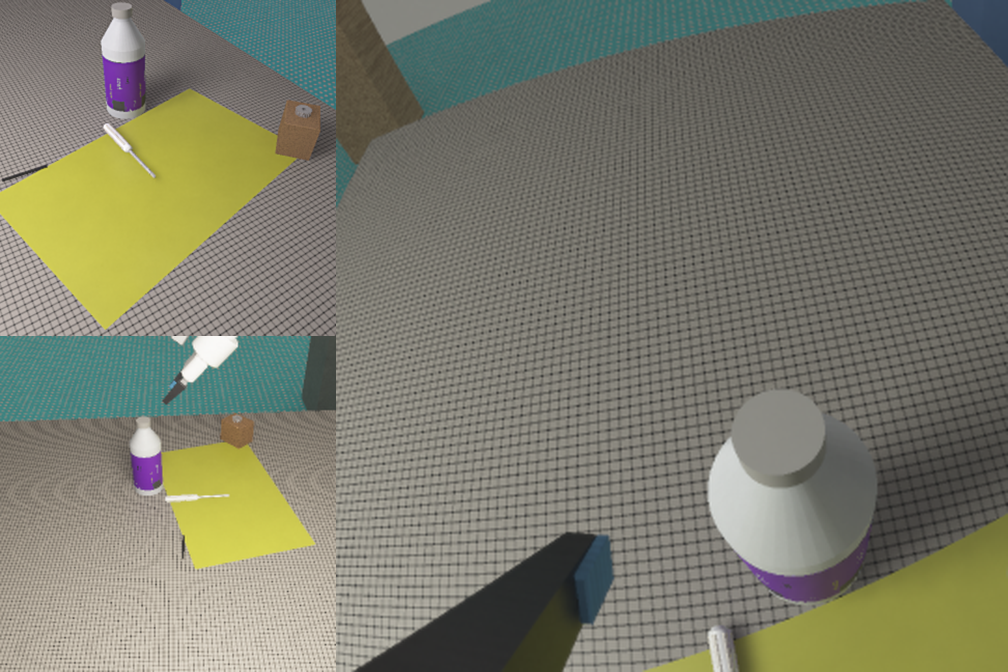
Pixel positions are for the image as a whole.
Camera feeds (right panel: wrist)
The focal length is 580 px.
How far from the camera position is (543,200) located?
57.0 centimetres

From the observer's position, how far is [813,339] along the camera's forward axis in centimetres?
39.9

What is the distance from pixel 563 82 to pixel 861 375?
0.57 metres

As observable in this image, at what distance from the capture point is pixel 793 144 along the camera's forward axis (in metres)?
0.52

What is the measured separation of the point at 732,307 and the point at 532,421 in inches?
6.85

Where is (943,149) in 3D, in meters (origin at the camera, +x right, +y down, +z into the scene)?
(0.248, -0.175, 0.473)

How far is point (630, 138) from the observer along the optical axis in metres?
0.59

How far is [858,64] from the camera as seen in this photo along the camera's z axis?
1.907 ft

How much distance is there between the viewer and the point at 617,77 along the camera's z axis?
2.242 ft

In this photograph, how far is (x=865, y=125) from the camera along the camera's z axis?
1.692 ft

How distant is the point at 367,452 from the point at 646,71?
537mm

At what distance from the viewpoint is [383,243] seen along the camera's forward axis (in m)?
0.62

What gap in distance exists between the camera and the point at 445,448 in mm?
431

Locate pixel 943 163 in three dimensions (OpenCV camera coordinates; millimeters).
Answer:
(242, -158, 463)

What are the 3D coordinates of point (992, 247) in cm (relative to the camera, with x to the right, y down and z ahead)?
(25.1, -7.1, 40.1)

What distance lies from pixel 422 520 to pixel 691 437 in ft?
0.72
